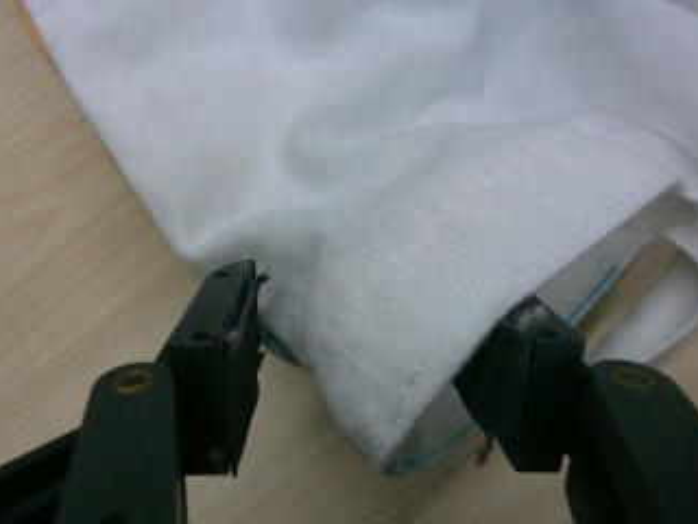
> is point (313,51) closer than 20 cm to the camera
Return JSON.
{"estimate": true}
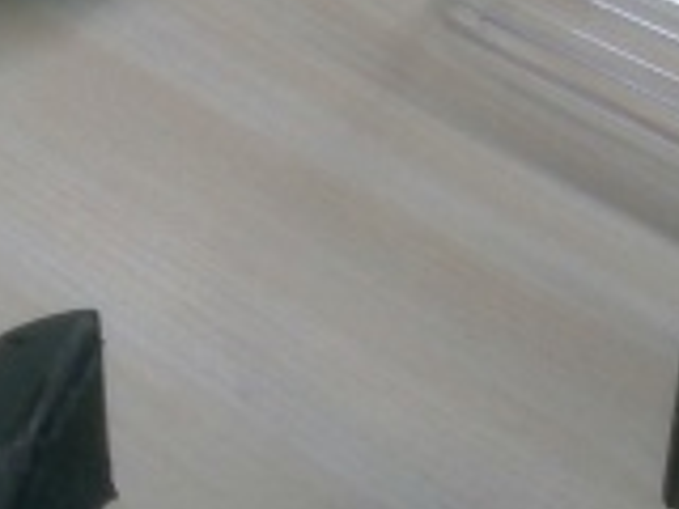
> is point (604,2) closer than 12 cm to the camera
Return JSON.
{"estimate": false}
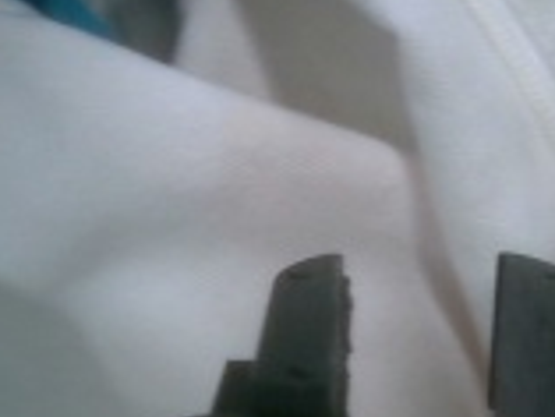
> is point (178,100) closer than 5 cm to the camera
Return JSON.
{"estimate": false}
